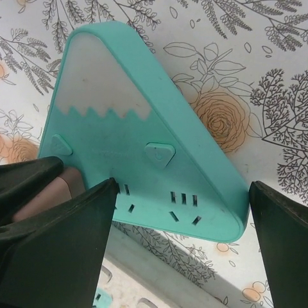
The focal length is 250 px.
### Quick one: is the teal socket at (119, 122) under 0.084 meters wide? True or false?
False.

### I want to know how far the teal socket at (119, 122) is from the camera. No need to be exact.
0.13 meters.

